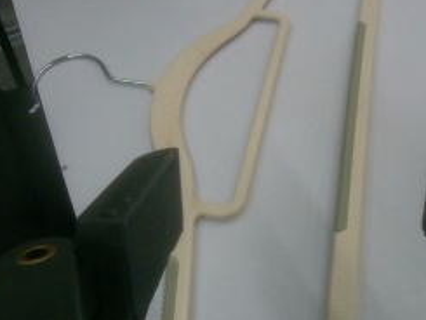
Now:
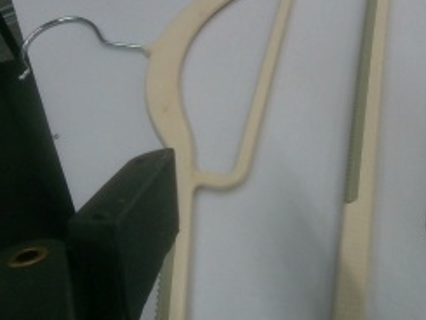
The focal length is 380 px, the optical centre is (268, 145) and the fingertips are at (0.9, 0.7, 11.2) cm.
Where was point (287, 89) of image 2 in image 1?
[282, 124]
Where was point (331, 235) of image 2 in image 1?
[322, 266]
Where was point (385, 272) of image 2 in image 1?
[372, 296]
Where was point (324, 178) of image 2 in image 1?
[316, 208]
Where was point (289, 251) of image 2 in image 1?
[284, 278]
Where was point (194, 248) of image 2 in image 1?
[195, 277]
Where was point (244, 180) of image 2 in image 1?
[242, 209]
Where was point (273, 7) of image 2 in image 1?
[269, 47]
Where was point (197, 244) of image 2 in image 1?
[198, 273]
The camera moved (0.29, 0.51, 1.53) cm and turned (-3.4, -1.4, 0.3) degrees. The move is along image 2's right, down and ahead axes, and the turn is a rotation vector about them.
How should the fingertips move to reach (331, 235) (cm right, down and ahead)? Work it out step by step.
Match in image 1: (322, 266)
Lens distortion: small
Without the rotation = (322, 266) rotated by (3.4, 1.4, -0.3) degrees = (331, 242)
Disparity in y = 242 - 235 = 7 px, too small to triangulate
Depth by eye ≈ 16.5 cm
Right of the camera = (x - centre x) · depth / focal length = (331 - 268) · 16.5 / 380 = 2.7 cm
Down from the camera = (y - centre y) · depth / focal length = (235 - 145) · 16.5 / 380 = 3.9 cm
From the fingertips = (right, down, depth) - fingertips = (2.7, 3.9, 16.5) - (0.9, 0.7, 11.2) = (1.8, 3.2, 5.3) cm
Between the fingers? no
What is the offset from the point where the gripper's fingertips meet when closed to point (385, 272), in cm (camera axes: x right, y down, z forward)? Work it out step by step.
Match in image 1: (372, 296)
Lens distortion: small
Without the rotation = (372, 296) rotated by (3.4, 1.4, -0.3) degrees = (380, 271)
Disparity in x = 380 - 385 = -5 px, too small to triangulate
Depth by eye ≈ 15.6 cm
Right of the camera = (x - centre x) · depth / focal length = (385 - 268) · 15.6 / 380 = 4.8 cm
Down from the camera = (y - centre y) · depth / focal length = (272 - 145) · 15.6 / 380 = 5.2 cm
From the fingertips = (right, down, depth) - fingertips = (4.8, 5.2, 15.6) - (0.9, 0.7, 11.2) = (3.9, 4.5, 4.4) cm
Between the fingers? no
